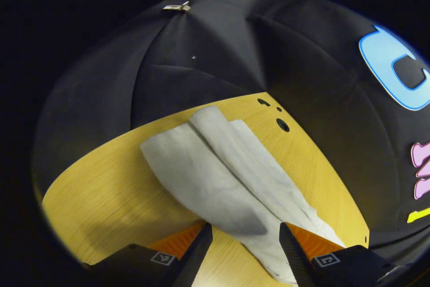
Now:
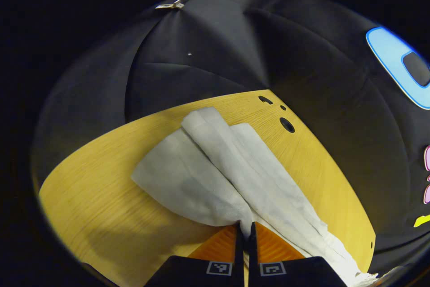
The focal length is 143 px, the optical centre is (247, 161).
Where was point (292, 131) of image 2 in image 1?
[287, 130]
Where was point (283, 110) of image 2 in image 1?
[279, 112]
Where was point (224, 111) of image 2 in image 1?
[227, 113]
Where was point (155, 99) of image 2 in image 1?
[160, 99]
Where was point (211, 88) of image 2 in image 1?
[213, 91]
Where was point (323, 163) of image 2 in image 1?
[315, 159]
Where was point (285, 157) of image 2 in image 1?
[281, 153]
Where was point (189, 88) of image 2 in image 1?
[193, 90]
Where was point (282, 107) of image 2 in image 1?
[279, 109]
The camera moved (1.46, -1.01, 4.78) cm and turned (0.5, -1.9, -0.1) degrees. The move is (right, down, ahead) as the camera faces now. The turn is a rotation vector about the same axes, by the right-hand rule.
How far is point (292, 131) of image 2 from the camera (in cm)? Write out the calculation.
Match in image 1: (287, 130)
Lens distortion: too large to triangulate
Depth ≈ 38.5 cm
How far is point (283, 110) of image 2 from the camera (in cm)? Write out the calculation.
Match in image 1: (279, 112)
Lens distortion: too large to triangulate
Depth ≈ 43.2 cm
